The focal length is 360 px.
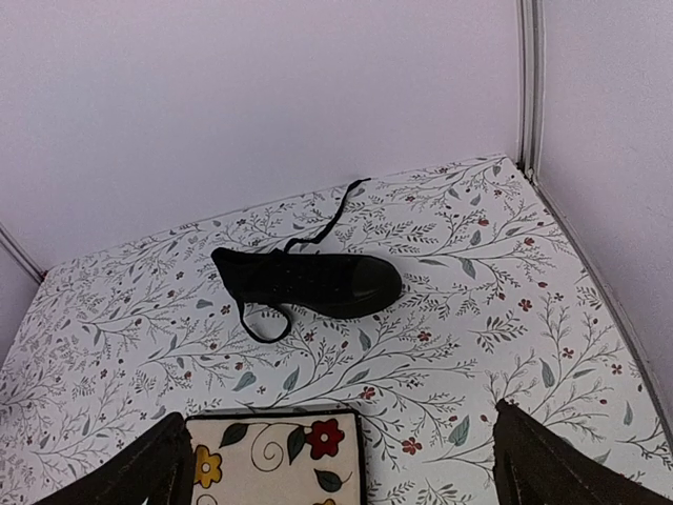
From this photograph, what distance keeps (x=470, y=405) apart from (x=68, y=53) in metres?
0.75

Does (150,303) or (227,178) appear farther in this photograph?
(227,178)

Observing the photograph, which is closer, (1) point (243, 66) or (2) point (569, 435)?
(2) point (569, 435)

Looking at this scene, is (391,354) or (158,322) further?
(158,322)

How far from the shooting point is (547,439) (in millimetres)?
68

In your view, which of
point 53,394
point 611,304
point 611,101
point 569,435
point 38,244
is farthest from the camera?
point 38,244

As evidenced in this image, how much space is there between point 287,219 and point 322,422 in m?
0.36

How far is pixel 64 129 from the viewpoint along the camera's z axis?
50.2 centimetres

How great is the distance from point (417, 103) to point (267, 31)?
0.842 ft

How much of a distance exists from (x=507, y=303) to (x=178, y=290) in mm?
486

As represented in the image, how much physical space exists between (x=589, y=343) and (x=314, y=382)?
31.3 cm

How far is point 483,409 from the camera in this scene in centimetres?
31.3

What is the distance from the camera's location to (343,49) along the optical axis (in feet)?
1.53

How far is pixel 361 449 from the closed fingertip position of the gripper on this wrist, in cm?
24.9

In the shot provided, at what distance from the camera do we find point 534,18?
1.291 ft

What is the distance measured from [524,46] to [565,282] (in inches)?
14.00

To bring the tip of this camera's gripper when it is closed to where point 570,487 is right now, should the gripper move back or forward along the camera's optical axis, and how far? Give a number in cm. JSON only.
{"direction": "back", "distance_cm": 4.0}

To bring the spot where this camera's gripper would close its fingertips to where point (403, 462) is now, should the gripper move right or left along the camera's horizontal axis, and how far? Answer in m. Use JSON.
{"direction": "right", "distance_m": 0.061}

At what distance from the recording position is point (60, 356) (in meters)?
0.50

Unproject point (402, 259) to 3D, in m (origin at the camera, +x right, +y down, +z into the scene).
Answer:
(0.086, 0.012, 0.478)

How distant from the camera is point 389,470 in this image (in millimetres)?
295

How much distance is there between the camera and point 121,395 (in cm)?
42.2

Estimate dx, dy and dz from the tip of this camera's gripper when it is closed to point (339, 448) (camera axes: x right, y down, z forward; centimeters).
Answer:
(0.0, 13.9, 21.7)

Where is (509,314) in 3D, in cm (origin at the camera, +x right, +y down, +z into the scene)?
(19.8, 7.3, 37.8)

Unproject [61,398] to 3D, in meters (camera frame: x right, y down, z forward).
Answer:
(-0.458, 0.244, 0.436)

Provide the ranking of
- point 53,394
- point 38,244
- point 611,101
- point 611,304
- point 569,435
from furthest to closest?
point 38,244
point 53,394
point 611,304
point 611,101
point 569,435

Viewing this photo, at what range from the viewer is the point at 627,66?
25.9 cm
